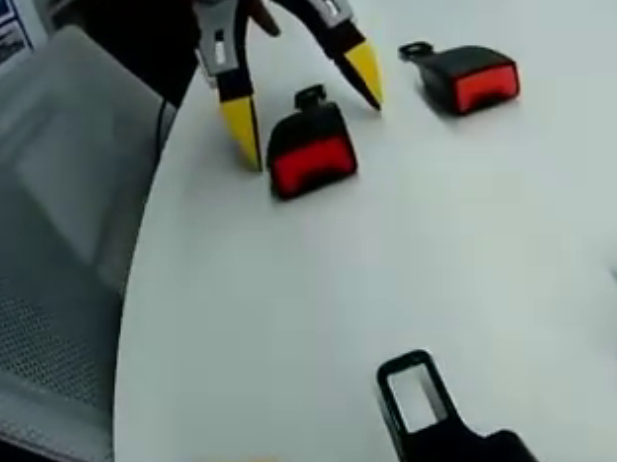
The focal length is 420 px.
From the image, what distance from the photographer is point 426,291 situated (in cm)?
16.5

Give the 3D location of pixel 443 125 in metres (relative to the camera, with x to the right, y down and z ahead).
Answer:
(0.082, -0.069, 0.252)

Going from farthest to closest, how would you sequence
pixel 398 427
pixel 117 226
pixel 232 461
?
pixel 117 226
pixel 232 461
pixel 398 427

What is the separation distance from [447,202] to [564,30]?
274mm

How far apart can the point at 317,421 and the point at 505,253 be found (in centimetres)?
10.3

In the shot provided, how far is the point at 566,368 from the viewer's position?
11.6 centimetres

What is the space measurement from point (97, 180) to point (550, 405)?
1.307 feet

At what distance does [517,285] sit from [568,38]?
29.1 centimetres

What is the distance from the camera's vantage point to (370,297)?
175mm

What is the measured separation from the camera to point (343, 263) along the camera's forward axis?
0.644 ft

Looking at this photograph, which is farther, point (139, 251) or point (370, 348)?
point (139, 251)

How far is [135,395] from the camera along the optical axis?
19.6cm

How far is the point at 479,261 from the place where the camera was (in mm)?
164

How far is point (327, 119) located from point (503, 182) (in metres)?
0.11

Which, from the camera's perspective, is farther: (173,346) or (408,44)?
(408,44)

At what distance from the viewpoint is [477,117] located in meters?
0.24

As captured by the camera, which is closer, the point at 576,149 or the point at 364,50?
the point at 576,149

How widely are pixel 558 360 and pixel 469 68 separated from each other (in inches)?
7.62

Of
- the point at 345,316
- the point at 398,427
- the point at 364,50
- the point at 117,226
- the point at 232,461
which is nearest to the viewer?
the point at 398,427

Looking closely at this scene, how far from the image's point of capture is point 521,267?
0.15m

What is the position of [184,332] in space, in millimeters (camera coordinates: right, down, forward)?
(-67, 50, 211)

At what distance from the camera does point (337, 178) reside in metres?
0.25

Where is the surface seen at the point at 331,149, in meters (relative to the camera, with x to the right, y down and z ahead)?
(0.011, -0.046, 0.236)
